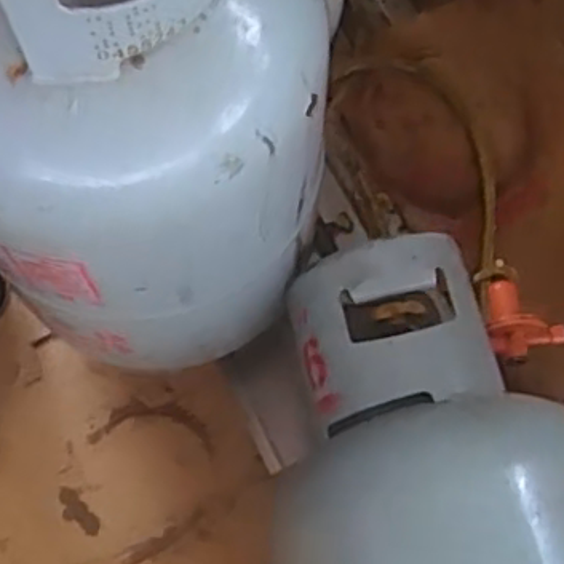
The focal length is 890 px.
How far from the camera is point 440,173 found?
109.0 cm

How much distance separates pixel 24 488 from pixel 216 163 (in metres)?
0.557

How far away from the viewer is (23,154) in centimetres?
55.3

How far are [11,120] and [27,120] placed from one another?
0.034 feet

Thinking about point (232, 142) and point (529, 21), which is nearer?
point (232, 142)

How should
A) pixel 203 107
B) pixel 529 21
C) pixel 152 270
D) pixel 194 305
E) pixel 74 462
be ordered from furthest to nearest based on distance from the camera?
1. pixel 529 21
2. pixel 74 462
3. pixel 194 305
4. pixel 152 270
5. pixel 203 107

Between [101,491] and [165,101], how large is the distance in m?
0.561

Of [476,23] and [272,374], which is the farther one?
[476,23]

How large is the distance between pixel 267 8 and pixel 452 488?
0.369m

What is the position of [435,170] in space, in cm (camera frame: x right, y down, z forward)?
(19.0, -13.8, 109.2)

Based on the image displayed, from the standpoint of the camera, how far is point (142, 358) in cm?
83.9

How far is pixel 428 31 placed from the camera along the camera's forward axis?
115.8cm

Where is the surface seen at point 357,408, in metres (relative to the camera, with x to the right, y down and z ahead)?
(0.066, 0.109, 0.779)

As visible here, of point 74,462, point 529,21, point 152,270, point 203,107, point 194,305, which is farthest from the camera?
point 529,21

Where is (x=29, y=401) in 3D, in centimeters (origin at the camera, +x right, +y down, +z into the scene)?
(-27.4, 13.0, 100.0)

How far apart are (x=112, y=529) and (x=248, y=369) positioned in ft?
0.724

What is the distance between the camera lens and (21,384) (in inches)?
39.51

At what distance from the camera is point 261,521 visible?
91.9 centimetres

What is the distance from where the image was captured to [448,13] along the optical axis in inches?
45.79

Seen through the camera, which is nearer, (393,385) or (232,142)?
(232,142)

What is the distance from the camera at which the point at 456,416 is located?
709 millimetres

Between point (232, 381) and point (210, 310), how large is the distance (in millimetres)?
298

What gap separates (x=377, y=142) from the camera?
1.109 meters
